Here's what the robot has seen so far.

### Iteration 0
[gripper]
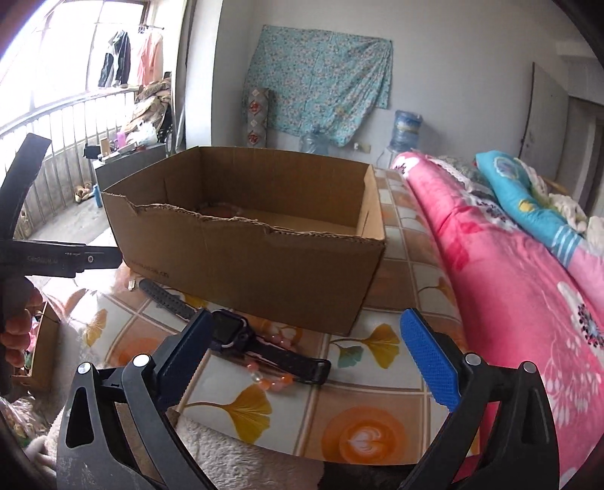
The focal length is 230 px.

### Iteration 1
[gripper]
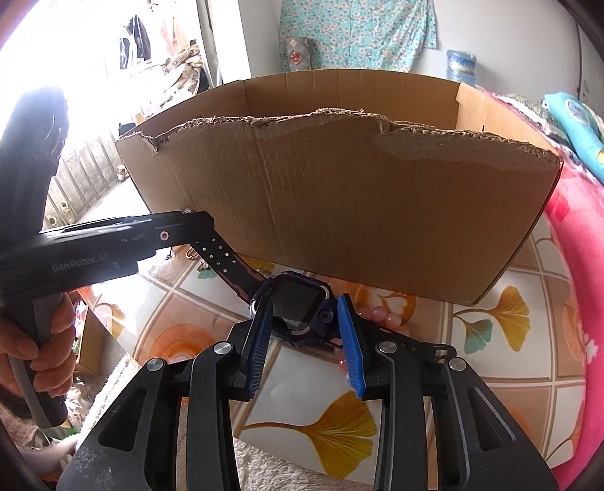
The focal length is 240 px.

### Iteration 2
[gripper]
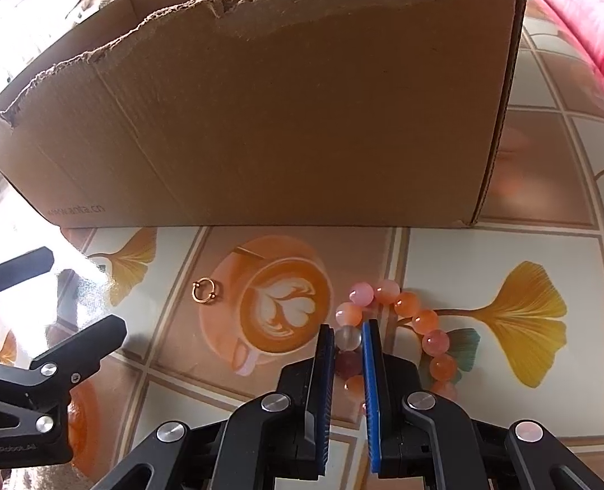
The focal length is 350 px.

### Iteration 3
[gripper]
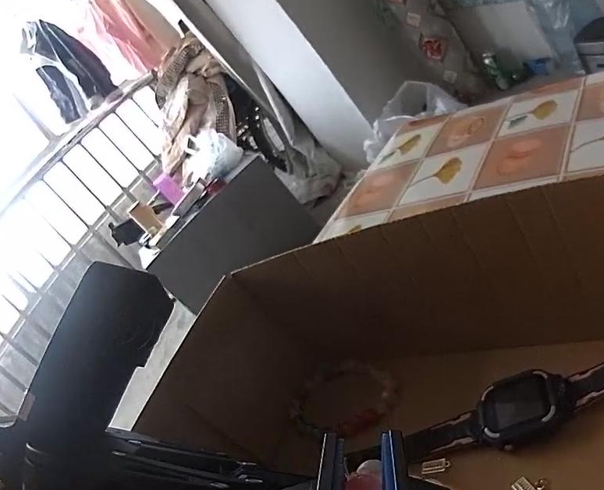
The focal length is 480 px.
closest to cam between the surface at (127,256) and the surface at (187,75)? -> the surface at (187,75)
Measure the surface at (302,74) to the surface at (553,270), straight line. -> roughly 188.7 centimetres
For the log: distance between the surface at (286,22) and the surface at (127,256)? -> roughly 159.0 centimetres
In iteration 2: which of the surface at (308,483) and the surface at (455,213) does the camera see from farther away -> the surface at (455,213)
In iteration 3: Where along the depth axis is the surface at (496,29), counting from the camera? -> roughly 193.7 centimetres
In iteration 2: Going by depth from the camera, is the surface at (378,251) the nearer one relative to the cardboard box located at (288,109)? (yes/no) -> no
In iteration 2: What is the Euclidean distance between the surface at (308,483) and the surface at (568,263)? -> roughly 13.0 centimetres
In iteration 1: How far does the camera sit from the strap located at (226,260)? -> roughly 13.9 centimetres
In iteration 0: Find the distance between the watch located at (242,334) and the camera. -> roughly 16.4 centimetres
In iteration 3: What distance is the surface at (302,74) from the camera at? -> roughly 195.7 centimetres
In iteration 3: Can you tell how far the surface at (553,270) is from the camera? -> roughly 22.7 centimetres
